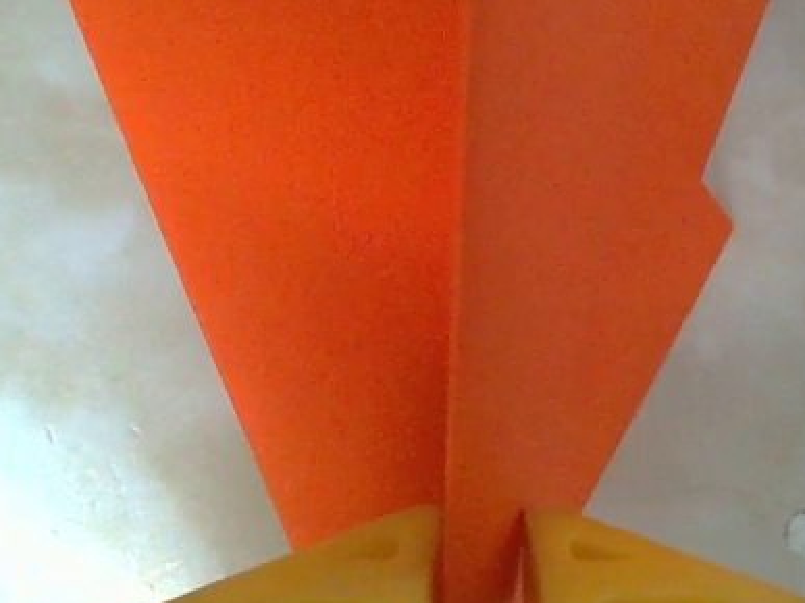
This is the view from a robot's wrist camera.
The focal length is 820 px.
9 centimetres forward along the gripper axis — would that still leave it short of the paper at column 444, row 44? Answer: Nope
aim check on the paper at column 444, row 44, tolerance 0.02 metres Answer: Nope
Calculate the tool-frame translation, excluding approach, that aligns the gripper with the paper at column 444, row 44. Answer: Left 0.6 centimetres, up 4.8 centimetres
